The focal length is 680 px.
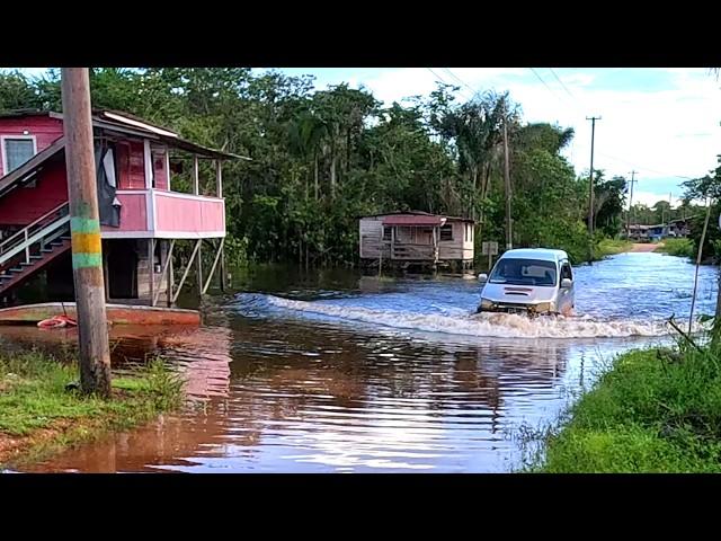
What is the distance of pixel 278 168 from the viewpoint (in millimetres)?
41188

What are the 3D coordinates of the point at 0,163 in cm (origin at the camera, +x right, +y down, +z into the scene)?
(-937, -277, 1766)

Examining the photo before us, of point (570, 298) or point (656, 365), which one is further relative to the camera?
point (570, 298)

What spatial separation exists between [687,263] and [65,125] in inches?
1882

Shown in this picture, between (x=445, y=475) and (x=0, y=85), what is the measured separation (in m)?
32.0

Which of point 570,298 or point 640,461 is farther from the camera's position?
point 570,298

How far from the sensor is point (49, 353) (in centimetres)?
1122

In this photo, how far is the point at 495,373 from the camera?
10352 millimetres

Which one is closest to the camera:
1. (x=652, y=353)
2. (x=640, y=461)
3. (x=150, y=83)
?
(x=640, y=461)

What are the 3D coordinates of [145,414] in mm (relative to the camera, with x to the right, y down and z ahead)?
(-2240, 1499, 7078)

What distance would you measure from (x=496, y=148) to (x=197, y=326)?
29126 millimetres

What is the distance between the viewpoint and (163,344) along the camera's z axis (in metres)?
12.8

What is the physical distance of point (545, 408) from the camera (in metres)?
8.06

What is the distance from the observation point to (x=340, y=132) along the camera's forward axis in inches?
1624

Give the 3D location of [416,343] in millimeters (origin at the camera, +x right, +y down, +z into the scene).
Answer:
(1116, 1454, 13570)

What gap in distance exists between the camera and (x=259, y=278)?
104 feet

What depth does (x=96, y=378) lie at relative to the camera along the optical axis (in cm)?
732

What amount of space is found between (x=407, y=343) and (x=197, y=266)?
10008 millimetres

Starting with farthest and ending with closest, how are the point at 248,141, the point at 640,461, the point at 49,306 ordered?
the point at 248,141, the point at 49,306, the point at 640,461

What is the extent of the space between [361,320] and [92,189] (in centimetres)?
1062

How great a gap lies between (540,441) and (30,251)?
45.9 feet

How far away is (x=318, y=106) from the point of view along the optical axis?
4072cm

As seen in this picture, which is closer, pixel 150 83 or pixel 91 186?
pixel 91 186
